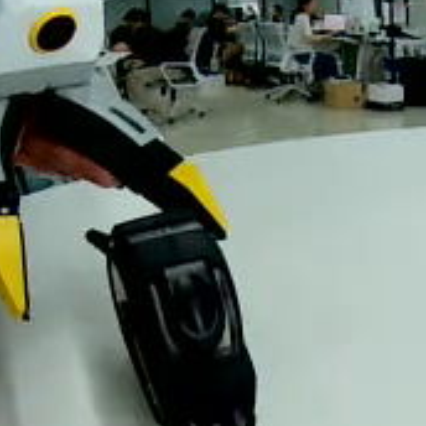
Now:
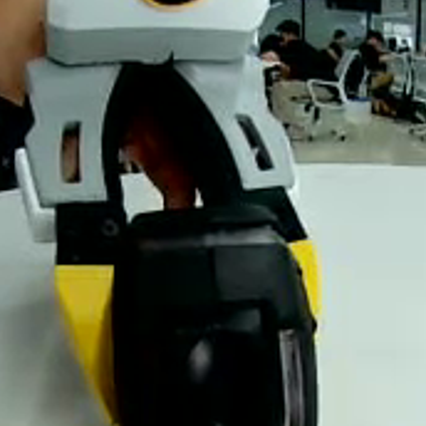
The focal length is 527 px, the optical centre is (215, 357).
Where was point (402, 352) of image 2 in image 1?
[284, 285]
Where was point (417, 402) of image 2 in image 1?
[300, 313]
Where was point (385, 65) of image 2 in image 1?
[233, 36]
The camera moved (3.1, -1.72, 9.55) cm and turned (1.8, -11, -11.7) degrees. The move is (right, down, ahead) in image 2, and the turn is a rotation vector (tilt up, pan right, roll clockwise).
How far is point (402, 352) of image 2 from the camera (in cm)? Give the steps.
Same point in image 1: (284, 285)
Lens distortion: too large to triangulate
Estimated depth: about 22.5 cm
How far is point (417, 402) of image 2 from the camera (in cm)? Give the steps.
Same point in image 1: (300, 313)
Lens distortion: too large to triangulate
Estimated depth: about 19.5 cm
